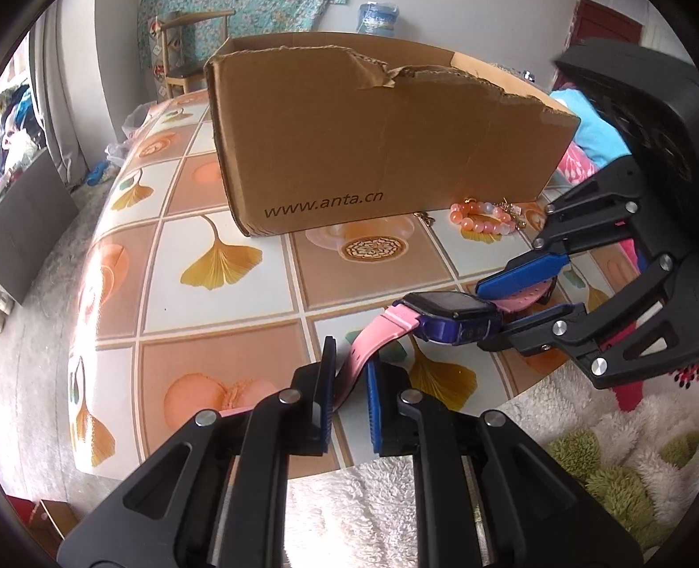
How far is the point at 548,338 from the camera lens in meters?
0.084

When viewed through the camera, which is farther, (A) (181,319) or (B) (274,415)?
(A) (181,319)

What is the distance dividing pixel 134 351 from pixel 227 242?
0.291 ft

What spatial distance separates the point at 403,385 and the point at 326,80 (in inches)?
4.84

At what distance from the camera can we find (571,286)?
17.0cm

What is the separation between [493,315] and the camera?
111 mm

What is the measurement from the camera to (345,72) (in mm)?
91

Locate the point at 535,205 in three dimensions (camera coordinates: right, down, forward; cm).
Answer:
(19.8, -8.2, 23.0)

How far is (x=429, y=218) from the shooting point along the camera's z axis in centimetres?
19.0

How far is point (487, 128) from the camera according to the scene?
0.136 m

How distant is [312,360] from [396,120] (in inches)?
4.98

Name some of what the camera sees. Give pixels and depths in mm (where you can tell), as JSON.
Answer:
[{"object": "desk", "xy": [216, 280], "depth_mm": 141}, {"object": "cardboard box", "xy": [384, 143], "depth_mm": 131}, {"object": "fluffy rug", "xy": [371, 513]}]

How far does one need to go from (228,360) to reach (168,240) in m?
0.098

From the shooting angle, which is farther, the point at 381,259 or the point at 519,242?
the point at 519,242

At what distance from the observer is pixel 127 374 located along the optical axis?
101 millimetres

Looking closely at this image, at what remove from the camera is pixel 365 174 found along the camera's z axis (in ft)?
0.481

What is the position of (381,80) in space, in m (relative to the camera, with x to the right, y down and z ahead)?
(0.014, -0.091, 0.097)
